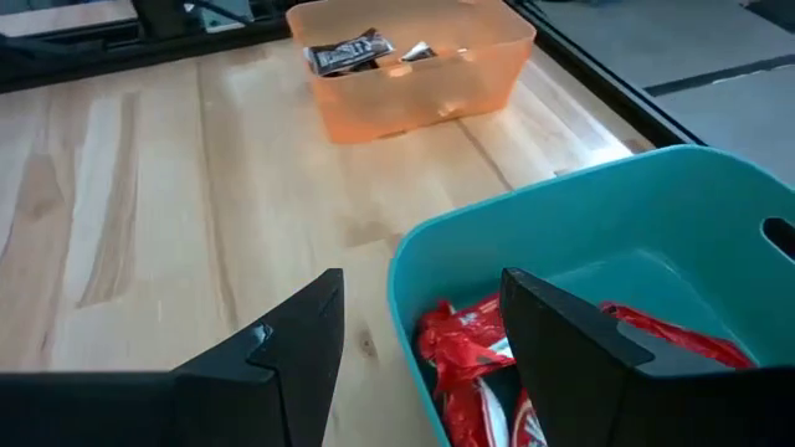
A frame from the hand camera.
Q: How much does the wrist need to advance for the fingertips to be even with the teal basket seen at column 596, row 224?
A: Approximately 12.1 cm.
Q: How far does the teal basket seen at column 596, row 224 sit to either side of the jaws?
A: Right by 10.5 cm.
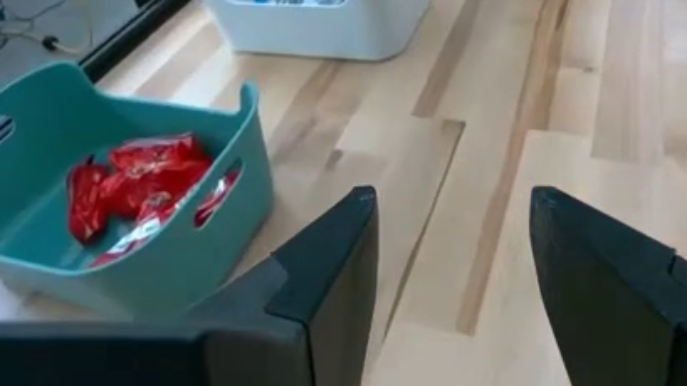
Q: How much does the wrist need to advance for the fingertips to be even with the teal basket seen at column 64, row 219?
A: Approximately 22.9 cm.
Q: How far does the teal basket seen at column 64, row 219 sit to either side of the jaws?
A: Left by 24.8 cm.
